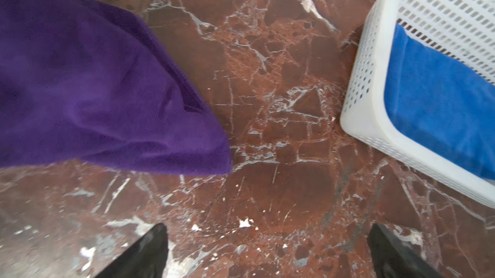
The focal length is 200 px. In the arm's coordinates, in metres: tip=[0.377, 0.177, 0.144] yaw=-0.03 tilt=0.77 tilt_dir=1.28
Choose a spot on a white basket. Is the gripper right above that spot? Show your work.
White basket: pixel (454, 10)
Spot straight below the gripper: (233, 201)
Gap right in the picture ≈ 0.296 m
Gap up in the picture ≈ 0.238 m
Picture right, in the arm's axes = (cos(yaw), sin(yaw)) = (cos(-0.03), sin(-0.03)) = (1.000, -0.030)
Picture up, in the arm's axes = (-sin(yaw), cos(yaw)) = (0.030, 1.000)
Move = gap right * picture right + gap up * picture up = 0.296 * (1.000, -0.030) + 0.238 * (0.030, 1.000) = (0.303, 0.229) m
New position = tip + move = (0.377, 0.177) + (0.303, 0.229) = (0.680, 0.406) m
Distance to move = sqrt(0.303^2 + 0.229^2) = 0.380 m
Lined up (within 0.02 m)? 0.380 >= 0.02, so no
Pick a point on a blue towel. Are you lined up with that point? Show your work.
Blue towel: pixel (450, 110)
Spot straight below the gripper: (233, 201)
Gap right in the picture ≈ 0.328 m
Gap up in the picture ≈ 0.115 m
Picture right, in the arm's axes = (cos(yaw), sin(yaw)) = (cos(-0.03), sin(-0.03)) = (1.000, -0.030)
Picture up, in the arm's axes = (-sin(yaw), cos(yaw)) = (0.030, 1.000)
Move = gap right * picture right + gap up * picture up = 0.328 * (1.000, -0.030) + 0.115 * (0.030, 1.000) = (0.331, 0.105) m
New position = tip + move = (0.377, 0.177) + (0.331, 0.105) = (0.708, 0.282) m
Distance to move = sqrt(0.331^2 + 0.105^2) = 0.347 m
Lined up (within 0.02 m)? 0.347 >= 0.02, so no
